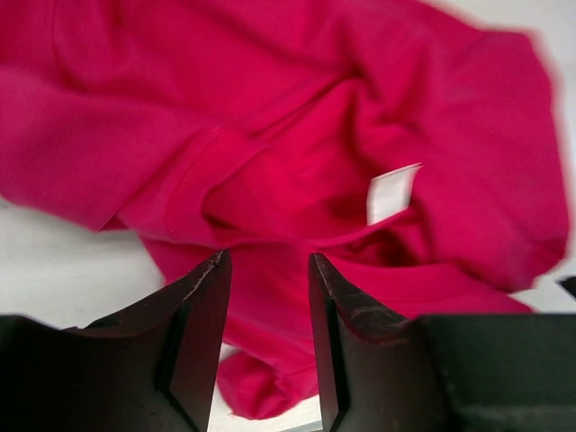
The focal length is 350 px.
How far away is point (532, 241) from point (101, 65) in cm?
26.1

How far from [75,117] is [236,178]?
0.252 ft

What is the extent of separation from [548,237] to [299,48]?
0.628 ft

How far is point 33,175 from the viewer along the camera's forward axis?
157mm

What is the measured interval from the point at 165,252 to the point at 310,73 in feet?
0.397

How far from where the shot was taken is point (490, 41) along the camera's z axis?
0.199 meters

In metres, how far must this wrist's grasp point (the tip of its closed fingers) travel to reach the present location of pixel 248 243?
0.034

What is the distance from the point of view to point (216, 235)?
0.175 metres

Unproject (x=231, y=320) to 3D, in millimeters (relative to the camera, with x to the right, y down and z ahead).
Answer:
(-27, 56, 196)

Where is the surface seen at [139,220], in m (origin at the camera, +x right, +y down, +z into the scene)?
(-0.065, 0.001, 0.162)

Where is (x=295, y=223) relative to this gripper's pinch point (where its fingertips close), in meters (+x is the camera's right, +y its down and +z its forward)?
(0.013, -0.014, 0.039)

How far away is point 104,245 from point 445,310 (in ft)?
0.619

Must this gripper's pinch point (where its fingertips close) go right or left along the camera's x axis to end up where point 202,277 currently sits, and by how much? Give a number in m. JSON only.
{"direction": "left", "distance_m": 0.019}

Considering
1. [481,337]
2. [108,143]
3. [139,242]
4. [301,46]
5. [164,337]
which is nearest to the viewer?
[481,337]

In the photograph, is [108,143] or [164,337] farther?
[108,143]

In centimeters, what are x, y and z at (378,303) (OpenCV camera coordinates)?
(2.5, 2.2, 9.1)

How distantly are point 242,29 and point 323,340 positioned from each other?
0.151 meters

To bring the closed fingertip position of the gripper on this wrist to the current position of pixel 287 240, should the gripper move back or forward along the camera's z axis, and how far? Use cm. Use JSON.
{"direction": "forward", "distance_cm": 2.9}

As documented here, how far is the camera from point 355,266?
0.185m

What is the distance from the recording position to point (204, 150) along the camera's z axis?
0.165 metres

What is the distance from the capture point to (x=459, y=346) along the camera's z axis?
32 mm

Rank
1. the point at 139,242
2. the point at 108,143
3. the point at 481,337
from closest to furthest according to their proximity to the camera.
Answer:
the point at 481,337, the point at 108,143, the point at 139,242

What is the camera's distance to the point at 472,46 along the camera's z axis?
0.645 ft

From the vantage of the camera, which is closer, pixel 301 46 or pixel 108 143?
pixel 108 143

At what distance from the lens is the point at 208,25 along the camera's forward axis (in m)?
0.169

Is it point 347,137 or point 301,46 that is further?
point 347,137

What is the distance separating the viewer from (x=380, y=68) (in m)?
0.185
